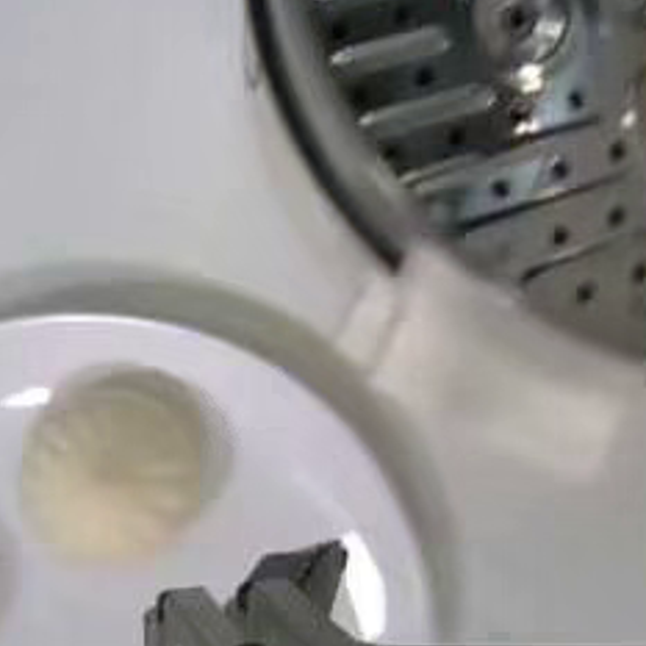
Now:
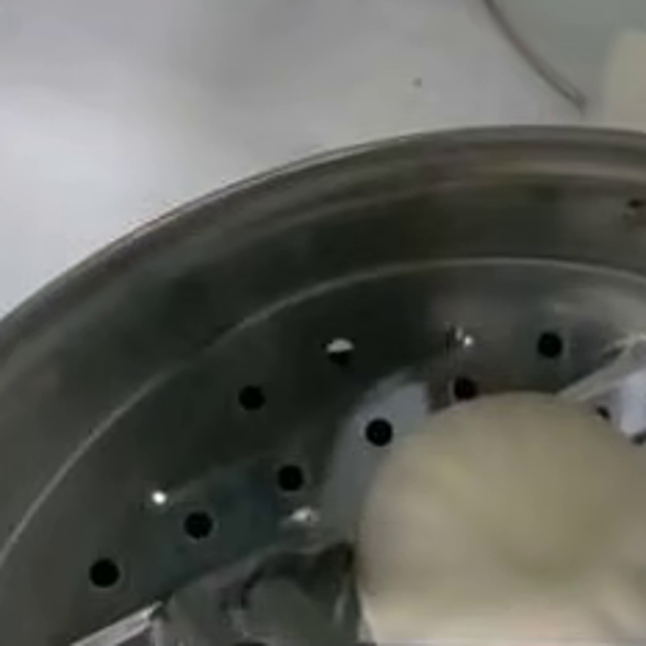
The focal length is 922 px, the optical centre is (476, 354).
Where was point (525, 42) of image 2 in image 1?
out of view
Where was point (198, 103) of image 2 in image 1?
out of view
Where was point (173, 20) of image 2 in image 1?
out of view
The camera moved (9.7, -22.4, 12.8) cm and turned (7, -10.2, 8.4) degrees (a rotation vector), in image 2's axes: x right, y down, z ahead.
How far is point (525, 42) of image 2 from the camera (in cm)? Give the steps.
Match in image 1: out of view, so can't triangulate
Depth by eye: about 41.9 cm
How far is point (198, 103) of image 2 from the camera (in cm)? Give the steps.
Match in image 1: out of view, so can't triangulate
Depth by eye: about 40.2 cm
